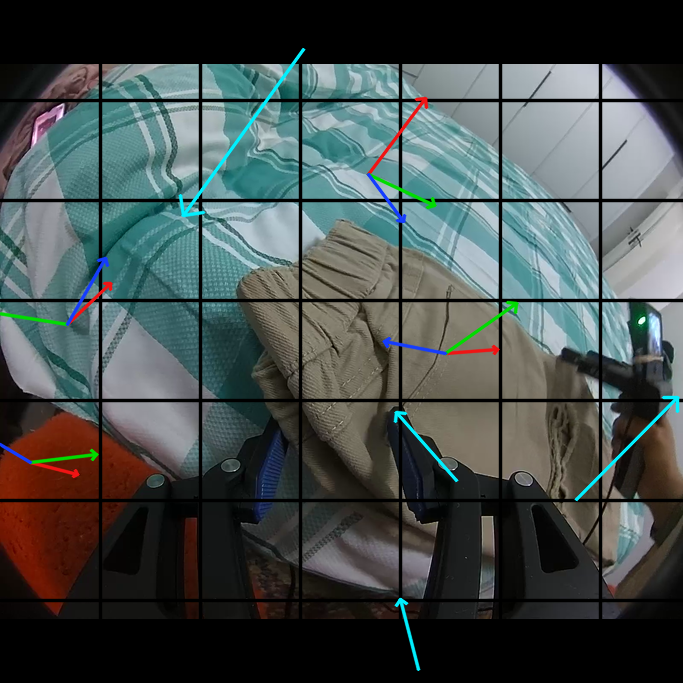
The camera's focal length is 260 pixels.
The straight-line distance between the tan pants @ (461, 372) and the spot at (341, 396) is 8.5 cm.
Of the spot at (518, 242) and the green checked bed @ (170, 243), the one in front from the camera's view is the green checked bed @ (170, 243).
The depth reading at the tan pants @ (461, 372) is 14.7 cm.
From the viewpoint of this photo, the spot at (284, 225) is 18.4 cm away.
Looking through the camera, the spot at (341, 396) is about 10.4 cm away.
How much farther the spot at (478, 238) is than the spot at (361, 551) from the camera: 19.8 cm.
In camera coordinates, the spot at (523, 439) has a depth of 17.0 cm.
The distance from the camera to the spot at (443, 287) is 16.8 cm.
